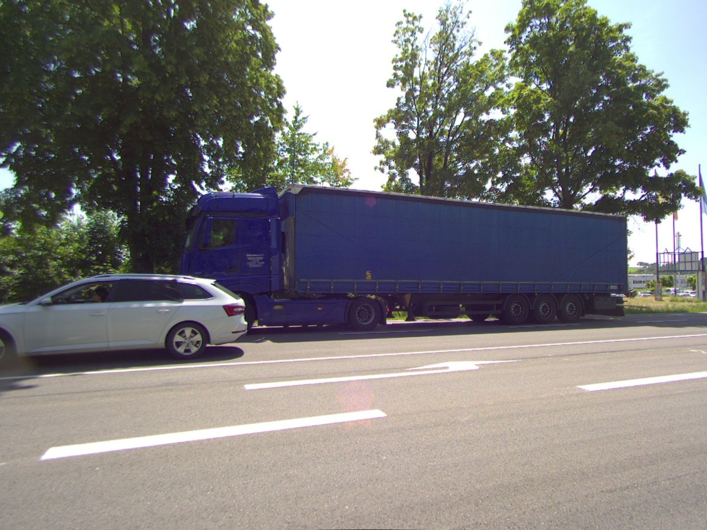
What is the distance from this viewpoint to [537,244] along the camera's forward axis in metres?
15.4

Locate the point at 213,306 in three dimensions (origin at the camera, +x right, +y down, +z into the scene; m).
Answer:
(-2.54, 0.73, 8.04)

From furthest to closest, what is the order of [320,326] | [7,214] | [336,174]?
1. [336,174]
2. [7,214]
3. [320,326]

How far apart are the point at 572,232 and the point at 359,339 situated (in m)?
10.5

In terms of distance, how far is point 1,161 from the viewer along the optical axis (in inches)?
538

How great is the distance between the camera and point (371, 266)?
12954mm

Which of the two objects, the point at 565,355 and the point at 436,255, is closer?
the point at 565,355

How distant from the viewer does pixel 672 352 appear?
27.5 feet

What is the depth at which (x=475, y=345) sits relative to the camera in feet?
30.4

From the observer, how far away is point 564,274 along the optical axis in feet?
52.1

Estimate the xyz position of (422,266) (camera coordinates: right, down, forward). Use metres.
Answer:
(2.17, 0.05, 13.58)

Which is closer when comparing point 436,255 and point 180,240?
point 436,255

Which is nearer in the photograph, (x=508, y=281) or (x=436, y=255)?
(x=436, y=255)

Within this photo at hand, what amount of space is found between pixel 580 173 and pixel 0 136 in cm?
2671

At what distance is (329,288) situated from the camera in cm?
1250

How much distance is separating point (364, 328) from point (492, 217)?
234 inches

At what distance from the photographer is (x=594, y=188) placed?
1033 inches

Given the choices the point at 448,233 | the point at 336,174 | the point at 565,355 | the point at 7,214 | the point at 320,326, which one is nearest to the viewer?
the point at 565,355

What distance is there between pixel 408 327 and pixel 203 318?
6.42 m

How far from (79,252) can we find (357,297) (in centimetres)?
1377

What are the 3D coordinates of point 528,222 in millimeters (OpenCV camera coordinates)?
(6235, -1459, 15251)

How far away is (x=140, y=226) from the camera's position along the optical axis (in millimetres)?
15643

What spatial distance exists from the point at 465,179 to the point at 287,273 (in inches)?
579
